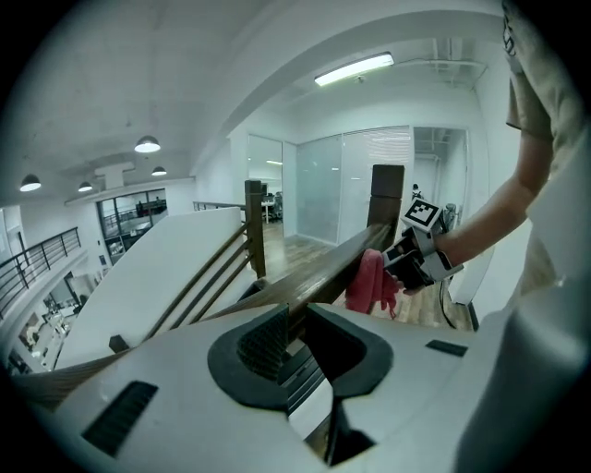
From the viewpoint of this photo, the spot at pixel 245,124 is 2.22 metres away.
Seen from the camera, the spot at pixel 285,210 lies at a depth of 3.61 metres.
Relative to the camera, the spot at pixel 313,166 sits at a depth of 3.17 metres.
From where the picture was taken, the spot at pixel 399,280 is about 0.24 metres away.
